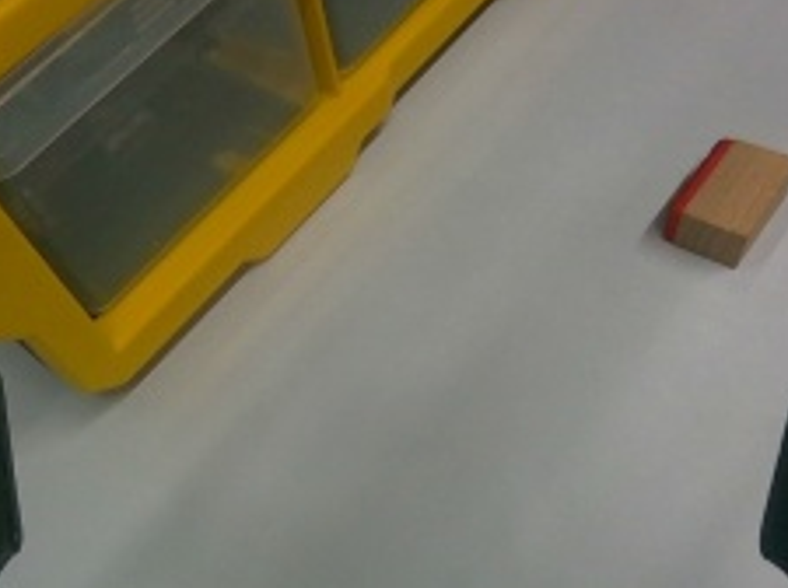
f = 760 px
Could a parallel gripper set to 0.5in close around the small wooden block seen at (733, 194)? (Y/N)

N

